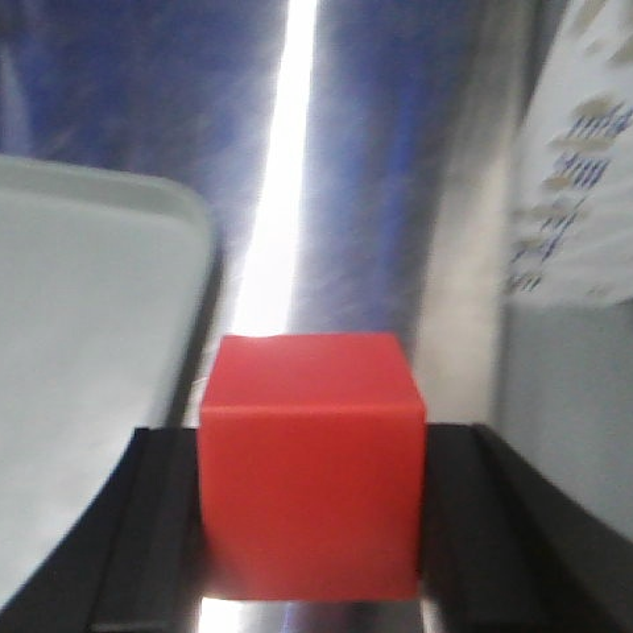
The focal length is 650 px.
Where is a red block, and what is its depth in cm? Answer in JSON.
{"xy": [311, 455], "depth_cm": 10.0}
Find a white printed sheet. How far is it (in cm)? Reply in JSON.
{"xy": [620, 158], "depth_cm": 78.7}
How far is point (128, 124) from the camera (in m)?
0.323
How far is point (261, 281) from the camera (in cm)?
28.6
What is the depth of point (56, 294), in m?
0.281
